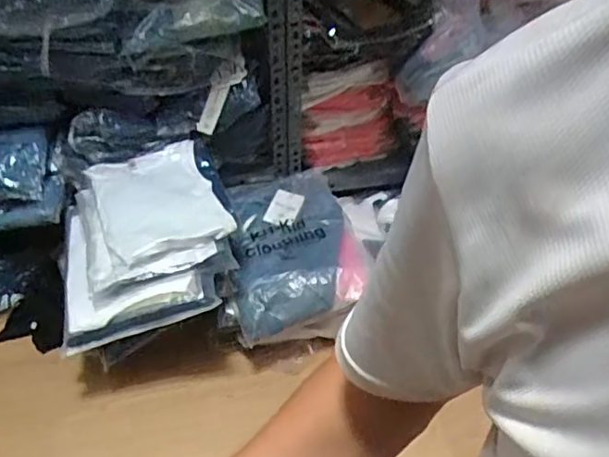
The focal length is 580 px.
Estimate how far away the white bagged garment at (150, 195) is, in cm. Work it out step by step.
Edges: (99, 221), (215, 186)
Actual span ~ 21.6 cm
Span in the image = sqrt((215 - 99)**2 + (221 - 186)**2) = 121 px
Distance = focal length * actual span / span in the image = 580 * 21.6 / 121 = 103.5 cm
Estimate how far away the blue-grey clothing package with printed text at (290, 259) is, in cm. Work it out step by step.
Edges: (302, 172), (300, 340)
Actual span ~ 31.4 cm
Span in the image = sqrt((302 - 300)**2 + (340 - 172)**2) = 168 px
Distance = focal length * actual span / span in the image = 580 * 31.4 / 168 = 108.4 cm
